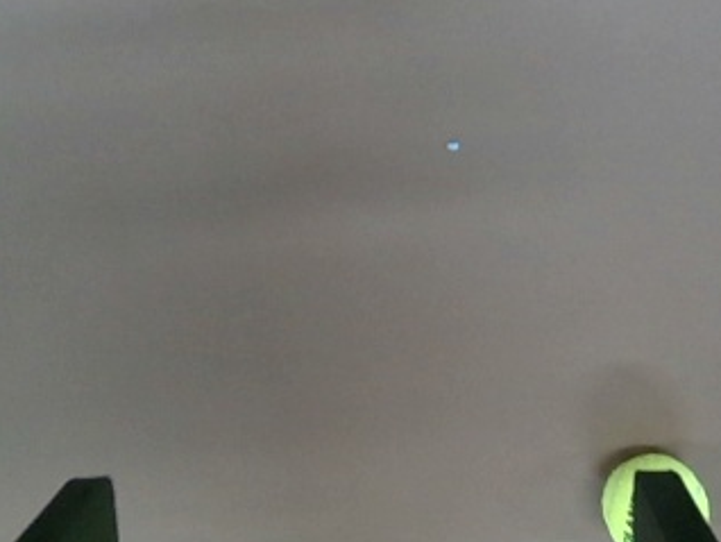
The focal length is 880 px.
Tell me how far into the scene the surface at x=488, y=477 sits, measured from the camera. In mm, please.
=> 628mm from the camera.
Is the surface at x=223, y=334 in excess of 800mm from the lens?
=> No.
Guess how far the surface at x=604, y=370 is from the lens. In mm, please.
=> 587mm or so.
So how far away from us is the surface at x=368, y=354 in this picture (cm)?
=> It's about 60.0cm away.
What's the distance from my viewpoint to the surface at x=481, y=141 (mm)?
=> I'd say 535mm.
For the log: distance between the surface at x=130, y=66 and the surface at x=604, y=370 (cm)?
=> Just about 36.3cm.
